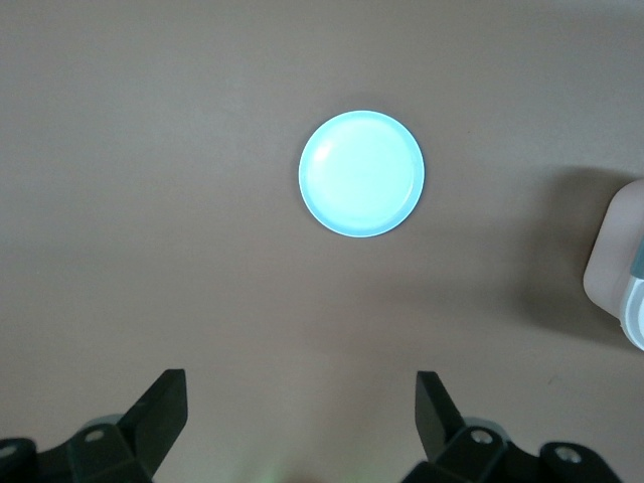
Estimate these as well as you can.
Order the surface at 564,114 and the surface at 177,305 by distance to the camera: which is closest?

surface at 564,114

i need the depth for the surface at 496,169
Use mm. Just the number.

579

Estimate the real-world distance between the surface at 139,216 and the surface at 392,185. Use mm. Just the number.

410

